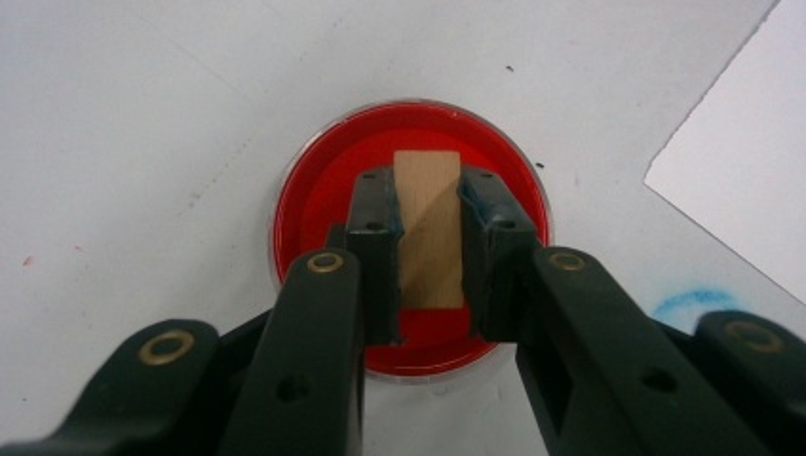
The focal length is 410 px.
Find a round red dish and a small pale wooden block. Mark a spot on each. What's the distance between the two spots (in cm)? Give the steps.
Round red dish: pixel (402, 126), depth ≈ 11.9 cm
Small pale wooden block: pixel (426, 170), depth ≈ 10.1 cm
Gap in the image plane ≈ 1.6 cm
Depth gap = 11.9 − 10.1 = 1.8 cm
Straight-line distance = √(gap in the image plane² + depth gap²) = √(1.6² + 1.8²) = 2.4 cm
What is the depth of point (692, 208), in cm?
12.9
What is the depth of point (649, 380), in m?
0.053
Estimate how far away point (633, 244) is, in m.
0.128
